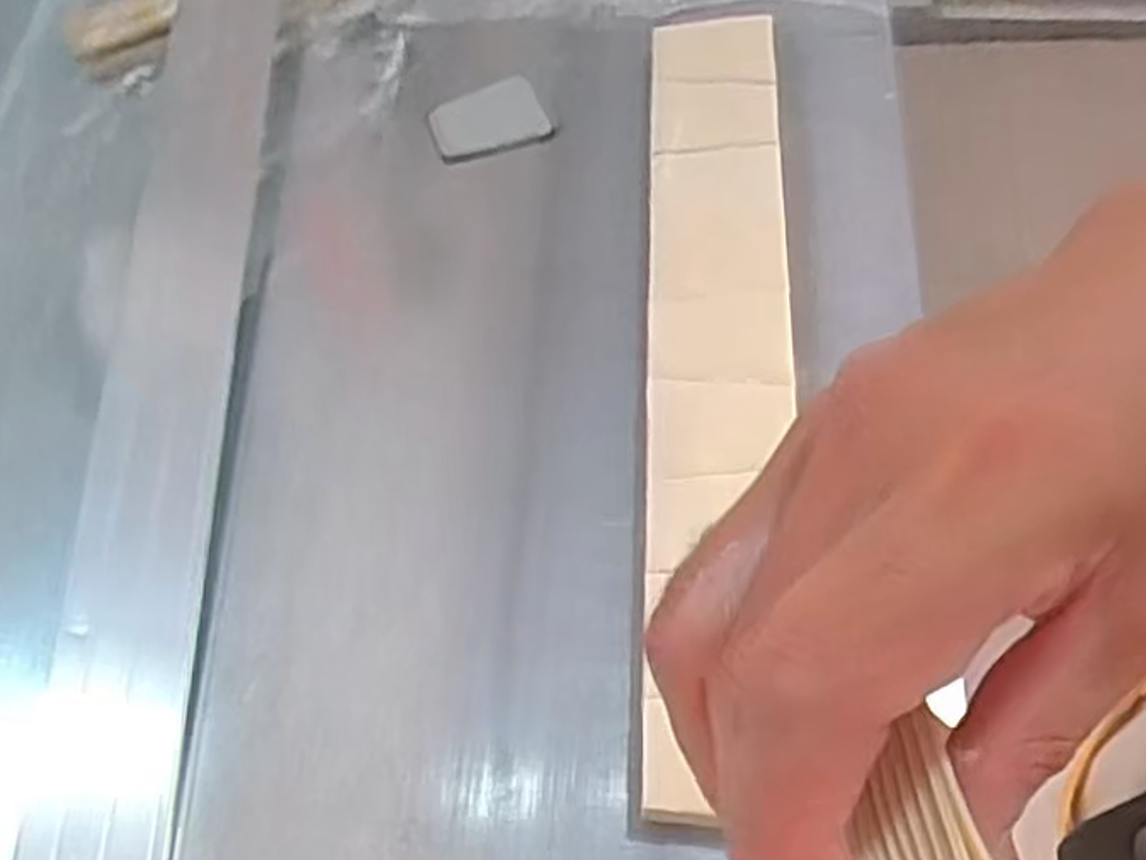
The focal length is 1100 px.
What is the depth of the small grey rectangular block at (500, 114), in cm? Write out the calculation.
Opposite edges: (432, 141), (543, 104)
Real size: about 10.1 cm
Apparent size = sqrt((543 - 432)^2 + (141 - 104)^2) = 117 px
Depth = focal length * real size / apparent size = 1100 * 10.1 / 117 = 95.0 cm
